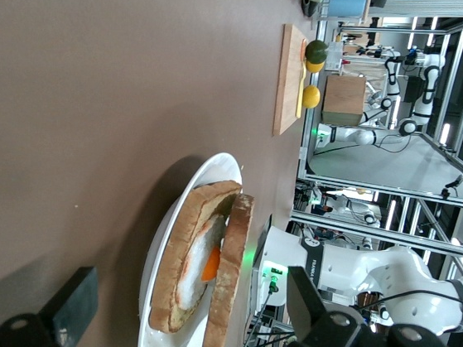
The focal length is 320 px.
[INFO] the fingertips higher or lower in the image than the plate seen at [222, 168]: lower
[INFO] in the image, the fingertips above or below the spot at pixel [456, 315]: above
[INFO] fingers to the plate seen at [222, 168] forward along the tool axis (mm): 154
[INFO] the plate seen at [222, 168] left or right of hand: right
